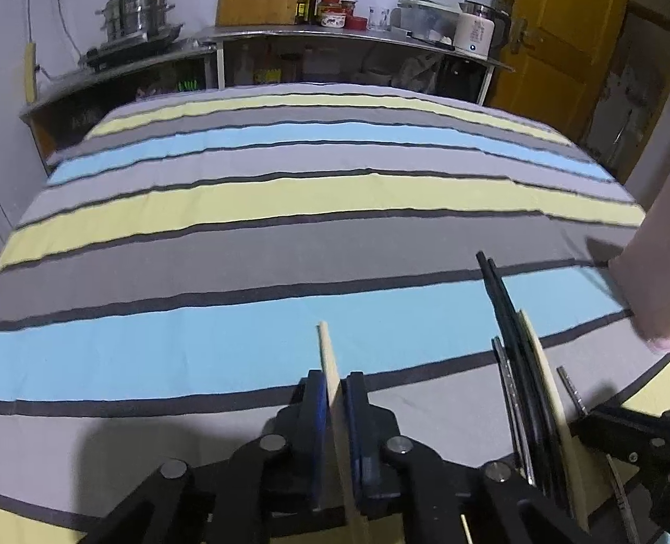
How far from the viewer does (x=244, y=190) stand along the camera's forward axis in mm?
205

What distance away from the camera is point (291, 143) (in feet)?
0.840

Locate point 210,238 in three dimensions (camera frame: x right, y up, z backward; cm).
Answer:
(-7.0, 2.0, -17.2)

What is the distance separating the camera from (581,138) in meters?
2.401

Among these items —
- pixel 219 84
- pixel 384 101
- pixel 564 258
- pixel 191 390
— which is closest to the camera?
pixel 191 390

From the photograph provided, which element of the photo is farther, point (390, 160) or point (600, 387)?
point (390, 160)

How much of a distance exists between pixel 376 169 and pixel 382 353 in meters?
0.153

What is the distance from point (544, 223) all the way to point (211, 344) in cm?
25.6

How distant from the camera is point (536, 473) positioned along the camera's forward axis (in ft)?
0.327

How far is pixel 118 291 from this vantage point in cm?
14.2

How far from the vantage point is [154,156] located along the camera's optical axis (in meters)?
0.233

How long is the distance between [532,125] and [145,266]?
593mm

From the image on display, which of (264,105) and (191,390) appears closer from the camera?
(191,390)

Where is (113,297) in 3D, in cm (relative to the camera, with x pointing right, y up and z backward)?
(-11.6, -1.1, -13.9)

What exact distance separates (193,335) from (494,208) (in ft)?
0.727

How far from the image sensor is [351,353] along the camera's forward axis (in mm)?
135

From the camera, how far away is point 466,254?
0.605 ft

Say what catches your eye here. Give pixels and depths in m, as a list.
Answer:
- pale bamboo chopstick [328,351]: 0.134 m
